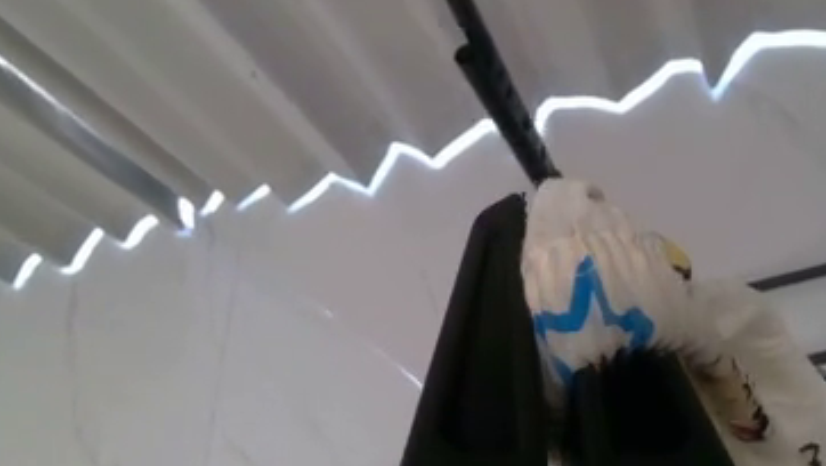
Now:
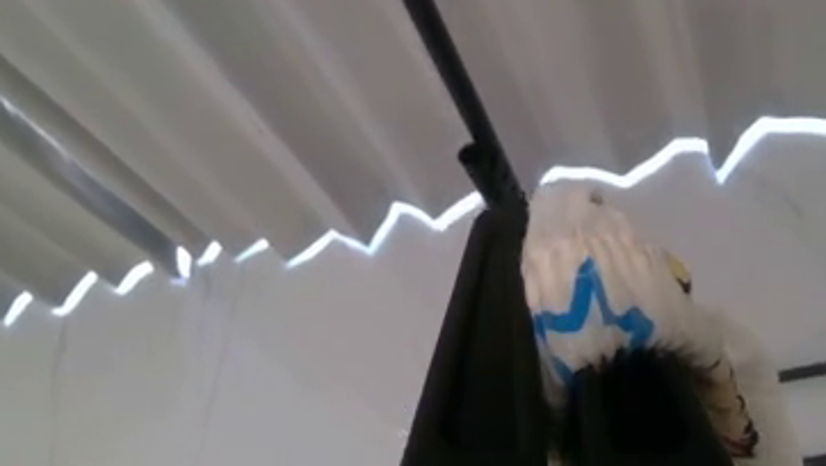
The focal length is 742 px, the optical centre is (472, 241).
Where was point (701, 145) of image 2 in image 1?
[695, 64]
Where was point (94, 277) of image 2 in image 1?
[100, 233]
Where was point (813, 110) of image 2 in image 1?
[805, 23]
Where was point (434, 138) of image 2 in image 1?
[429, 71]
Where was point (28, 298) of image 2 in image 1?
[37, 259]
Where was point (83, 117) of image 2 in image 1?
[77, 70]
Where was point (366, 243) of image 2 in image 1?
[365, 184]
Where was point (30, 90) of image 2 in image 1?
[23, 44]
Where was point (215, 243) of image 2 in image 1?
[217, 192]
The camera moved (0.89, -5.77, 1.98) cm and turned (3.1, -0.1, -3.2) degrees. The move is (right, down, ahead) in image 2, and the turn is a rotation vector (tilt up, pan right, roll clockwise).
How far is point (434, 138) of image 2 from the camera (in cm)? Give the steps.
In image 1: (429, 71)
Lens distortion: small
Corrected for the turn = (429, 71) rotated by (-3.1, 0.1, 3.2) degrees = (439, 111)
Parallax in y = 111 − 138 = -27 px
Pixels from centre = 111 − 241 = -130 px
Depth = (focal length × move down − pixels from centre × move ahead) / parallax = (742 × (-5.77) − (-130) × 1.98) / (-27) = (-4281.34 − (-257.4)) / (-27) = -4023.94 / (-27) = 149.0 cm
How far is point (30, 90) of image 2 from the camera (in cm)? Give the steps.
In image 1: (23, 44)
Lens distortion: small
Corrected for the turn = (23, 44) rotated by (-3.1, 0.1, 3.2) degrees = (41, 62)
Parallax in y = 62 − 90 = -28 px
Pixels from centre = 62 − 241 = -179 px
Depth = (focal length × move down − pixels from centre × move ahead) / parallax = (742 × (-5.77) − (-179) × 1.98) / (-28) = (-4281.34 − (-354.42)) / (-28) = -3926.92 / (-28) = 140.2 cm
